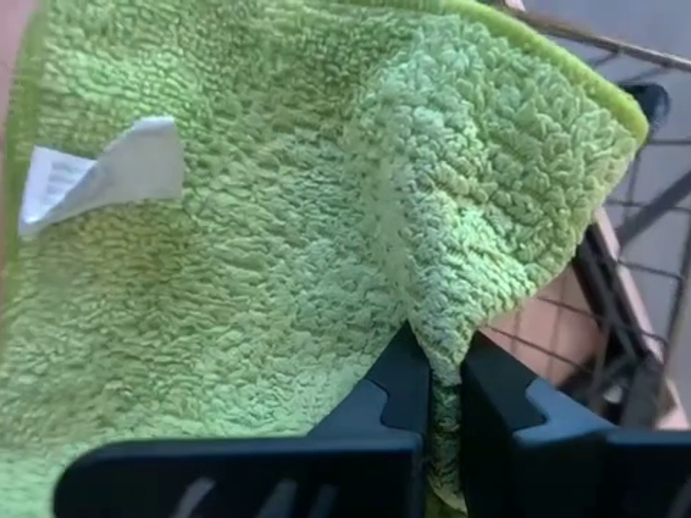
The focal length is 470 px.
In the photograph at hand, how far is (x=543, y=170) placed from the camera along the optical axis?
0.290 feet

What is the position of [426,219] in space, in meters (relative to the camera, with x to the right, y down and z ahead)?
(0.016, -0.008, 0.088)

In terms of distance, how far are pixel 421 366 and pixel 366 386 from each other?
0.038 ft

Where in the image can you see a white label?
[100,173]

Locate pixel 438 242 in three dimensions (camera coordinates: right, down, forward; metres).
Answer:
(0.017, -0.003, 0.086)

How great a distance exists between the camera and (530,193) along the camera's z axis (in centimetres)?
8.9

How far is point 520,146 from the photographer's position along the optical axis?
8.9 cm

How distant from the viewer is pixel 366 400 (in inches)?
2.64

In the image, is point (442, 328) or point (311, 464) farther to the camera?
point (442, 328)

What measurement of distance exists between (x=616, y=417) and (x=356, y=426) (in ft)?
1.17

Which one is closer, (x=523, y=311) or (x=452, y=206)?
(x=452, y=206)

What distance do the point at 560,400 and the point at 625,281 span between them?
30.9 centimetres

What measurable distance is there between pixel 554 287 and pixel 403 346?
0.27 m

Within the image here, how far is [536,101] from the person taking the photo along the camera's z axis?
8.8 centimetres

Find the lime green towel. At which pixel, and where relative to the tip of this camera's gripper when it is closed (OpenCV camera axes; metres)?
(431, 288), offset (-0.006, -0.013, -0.023)

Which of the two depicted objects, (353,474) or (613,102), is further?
(613,102)

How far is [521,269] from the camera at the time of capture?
8.9 centimetres

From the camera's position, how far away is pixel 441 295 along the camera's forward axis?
3.28 inches

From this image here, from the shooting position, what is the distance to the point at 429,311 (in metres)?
0.08
